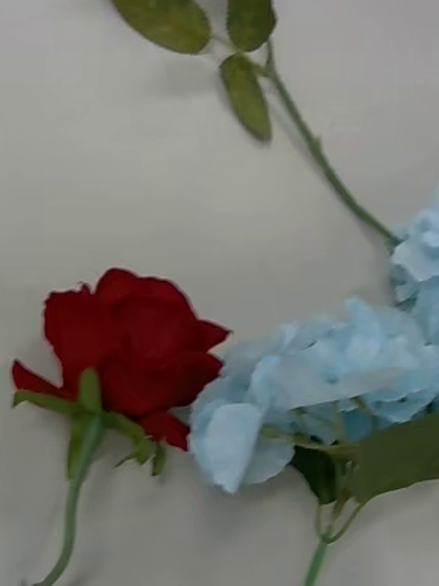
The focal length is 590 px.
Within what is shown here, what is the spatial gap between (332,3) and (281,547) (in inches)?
15.54

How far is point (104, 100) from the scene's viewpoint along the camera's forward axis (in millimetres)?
354

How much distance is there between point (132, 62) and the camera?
0.370 m

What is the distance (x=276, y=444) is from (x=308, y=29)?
316 mm

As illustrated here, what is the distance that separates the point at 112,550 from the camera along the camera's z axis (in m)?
0.275

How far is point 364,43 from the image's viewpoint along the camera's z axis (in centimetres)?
47.1

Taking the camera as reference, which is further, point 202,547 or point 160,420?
point 202,547

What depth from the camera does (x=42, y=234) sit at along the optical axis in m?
0.311

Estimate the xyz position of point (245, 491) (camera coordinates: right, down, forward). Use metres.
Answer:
(0.014, 0.108, 0.313)

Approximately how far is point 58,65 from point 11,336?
0.163 meters

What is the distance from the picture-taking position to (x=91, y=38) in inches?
14.32

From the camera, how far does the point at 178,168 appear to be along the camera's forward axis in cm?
36.1

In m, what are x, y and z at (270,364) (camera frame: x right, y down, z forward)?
(0.021, 0.030, 0.243)

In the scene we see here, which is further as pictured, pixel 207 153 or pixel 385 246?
pixel 385 246

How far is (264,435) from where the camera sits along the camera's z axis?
10.37 inches

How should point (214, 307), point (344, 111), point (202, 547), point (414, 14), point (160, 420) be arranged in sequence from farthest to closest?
point (414, 14), point (344, 111), point (214, 307), point (202, 547), point (160, 420)

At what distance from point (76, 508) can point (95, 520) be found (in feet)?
0.067

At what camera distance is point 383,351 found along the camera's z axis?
9.95 inches

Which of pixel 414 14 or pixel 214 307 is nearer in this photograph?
pixel 214 307

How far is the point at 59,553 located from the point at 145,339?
112 millimetres

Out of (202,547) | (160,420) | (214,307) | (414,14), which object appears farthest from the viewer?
(414,14)

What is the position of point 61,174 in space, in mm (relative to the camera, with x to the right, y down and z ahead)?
(-86, -64, 327)

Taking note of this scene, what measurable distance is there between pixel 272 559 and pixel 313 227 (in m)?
0.206
